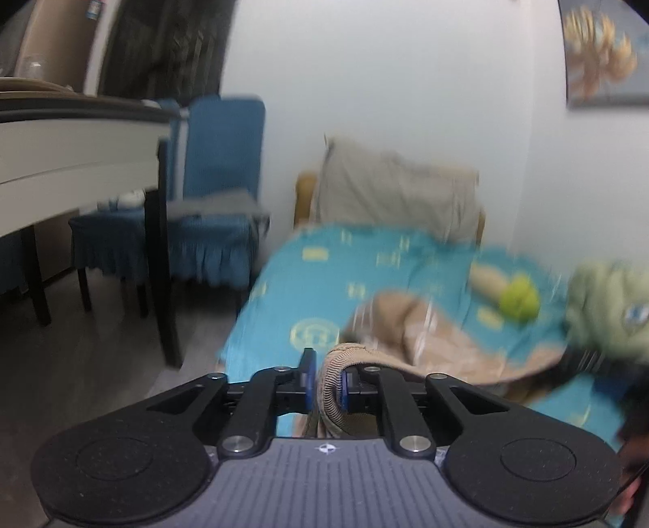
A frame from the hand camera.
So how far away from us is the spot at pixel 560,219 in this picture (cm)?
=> Its depth is about 98.6 centimeters.
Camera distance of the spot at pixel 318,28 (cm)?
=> It's 102.3 centimeters away.
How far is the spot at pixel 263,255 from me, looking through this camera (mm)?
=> Its depth is about 1454 millimeters.
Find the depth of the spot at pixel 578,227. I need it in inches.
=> Around 34.6 inches.
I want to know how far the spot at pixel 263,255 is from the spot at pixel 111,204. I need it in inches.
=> I'd say 30.5 inches.
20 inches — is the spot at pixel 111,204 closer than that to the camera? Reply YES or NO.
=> NO.
